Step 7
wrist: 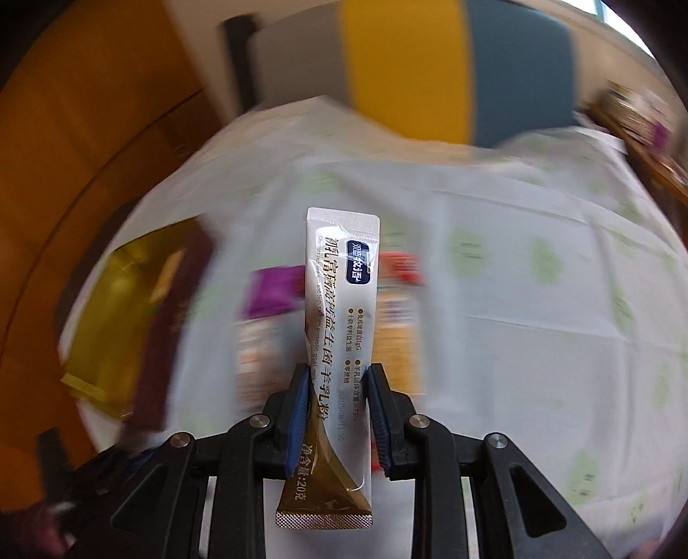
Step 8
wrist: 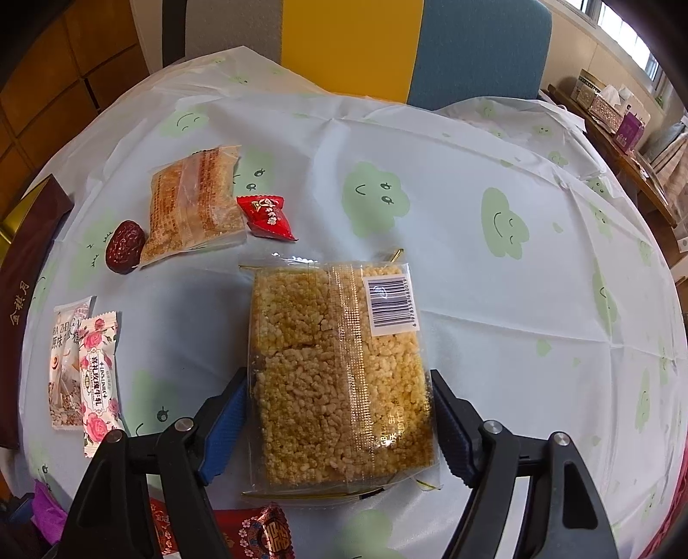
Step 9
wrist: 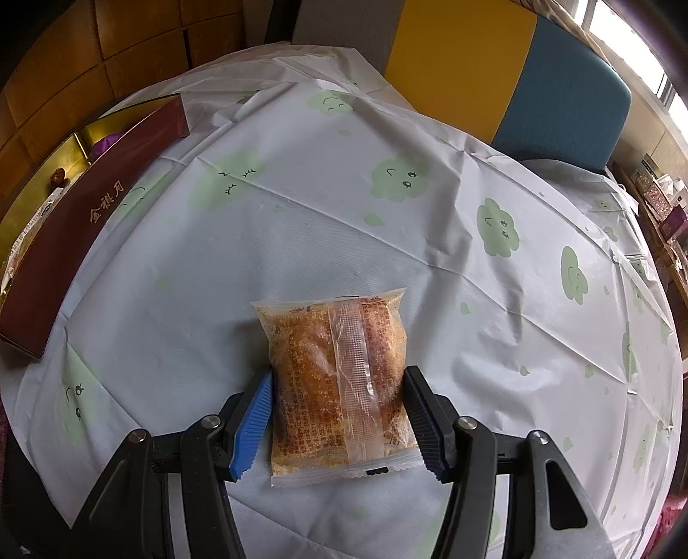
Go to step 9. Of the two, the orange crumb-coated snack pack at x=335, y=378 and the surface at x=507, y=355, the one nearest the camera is the orange crumb-coated snack pack at x=335, y=378.
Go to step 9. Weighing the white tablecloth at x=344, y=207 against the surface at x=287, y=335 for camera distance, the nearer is the surface at x=287, y=335.
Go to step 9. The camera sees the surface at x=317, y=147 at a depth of 0.198 meters.
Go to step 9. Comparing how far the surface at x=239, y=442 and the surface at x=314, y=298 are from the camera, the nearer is the surface at x=239, y=442.
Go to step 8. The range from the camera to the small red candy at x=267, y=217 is 0.137 meters.
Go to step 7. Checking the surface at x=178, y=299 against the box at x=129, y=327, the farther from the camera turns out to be the box at x=129, y=327.
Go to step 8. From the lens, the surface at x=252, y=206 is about 0.139 meters away.
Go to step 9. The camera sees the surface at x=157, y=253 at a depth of 0.139 meters.
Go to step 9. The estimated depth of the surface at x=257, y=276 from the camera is 0.142 meters.
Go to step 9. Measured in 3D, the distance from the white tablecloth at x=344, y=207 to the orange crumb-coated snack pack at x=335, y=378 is 0.115 meters.
